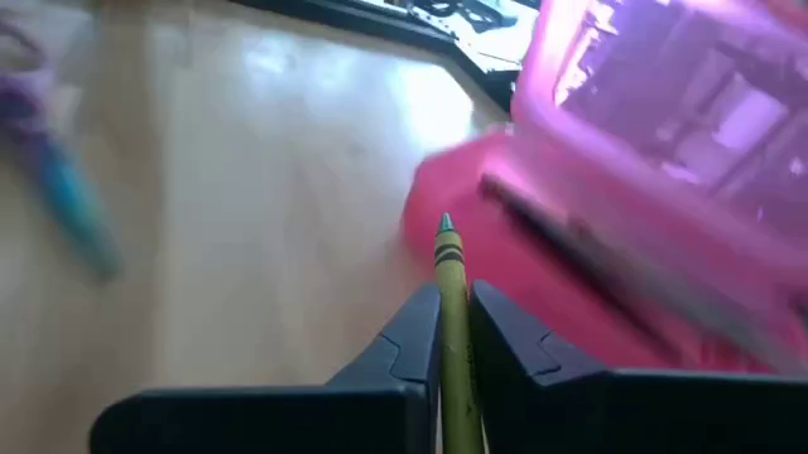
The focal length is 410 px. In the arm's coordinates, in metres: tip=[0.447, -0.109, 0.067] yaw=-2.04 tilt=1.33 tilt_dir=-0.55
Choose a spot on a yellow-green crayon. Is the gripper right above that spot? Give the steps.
Yellow-green crayon: at (451, 314)
Spot straight below the gripper: (451, 299)
Error right in the picture ≈ -0.004 m
Error up in the picture ≈ -0.012 m
Picture right, in the arm's axes = (cos(yaw), sin(yaw)) = (cos(-2.04), sin(-2.04)) = (-0.452, -0.892)
Picture up, in the arm's axes = (-sin(yaw), cos(yaw)) = (0.892, -0.452)
Move = error right · picture right + error up · picture up = -0.004 · (-0.452, -0.892) + (-0.012) · (0.892, -0.452) = (-0.009, 0.009) m
Goal = tip + move = (0.447, -0.109) + (-0.009, 0.009) = (0.438, -0.100) m
Length of the move = √((-0.009)² + 0.009²) = 0.013 m
Lined up (within 0.02 m)? 0.013 < 0.02, so yes
